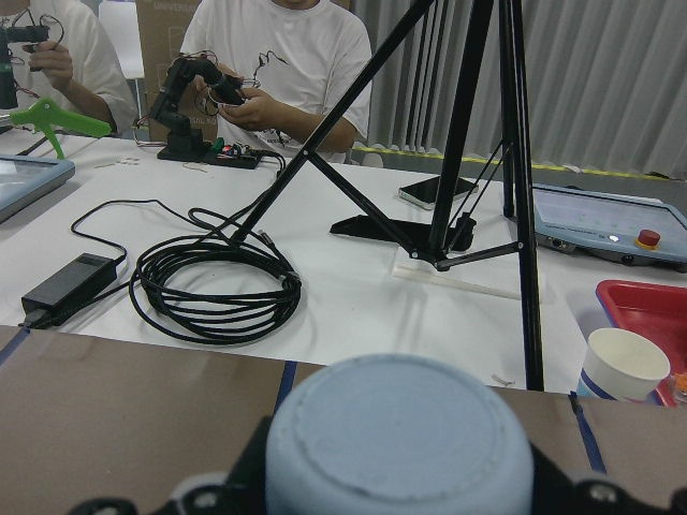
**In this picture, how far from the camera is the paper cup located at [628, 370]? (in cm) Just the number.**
45.4

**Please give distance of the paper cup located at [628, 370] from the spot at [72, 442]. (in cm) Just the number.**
46.4

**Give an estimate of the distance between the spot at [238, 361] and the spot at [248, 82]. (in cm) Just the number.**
106.2

